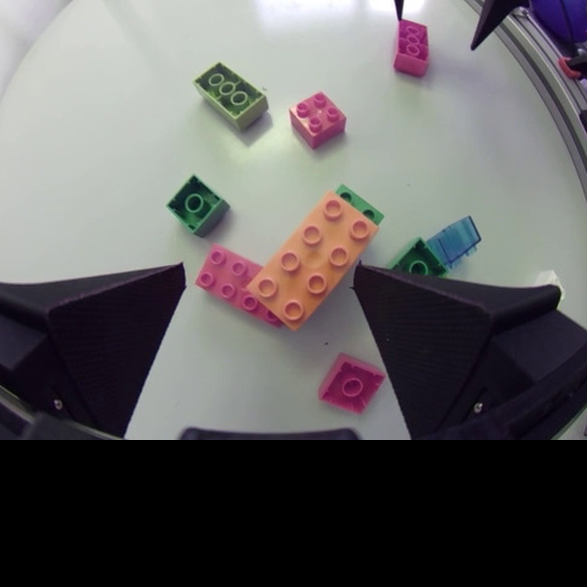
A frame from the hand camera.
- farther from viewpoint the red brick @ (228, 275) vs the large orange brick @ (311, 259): the red brick
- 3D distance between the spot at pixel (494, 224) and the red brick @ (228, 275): 8.2 in
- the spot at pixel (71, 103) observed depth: 9.6 in
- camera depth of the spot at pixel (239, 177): 8.1 in
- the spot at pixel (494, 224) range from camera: 7.3 in
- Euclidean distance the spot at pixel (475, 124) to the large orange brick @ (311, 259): 8.1 in
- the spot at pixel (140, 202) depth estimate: 8.1 in
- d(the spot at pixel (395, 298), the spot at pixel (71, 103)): 15.3 in
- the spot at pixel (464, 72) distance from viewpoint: 8.6 in
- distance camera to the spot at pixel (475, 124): 8.1 in
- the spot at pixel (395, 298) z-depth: 3.4 in
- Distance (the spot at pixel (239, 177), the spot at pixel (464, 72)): 9.9 in
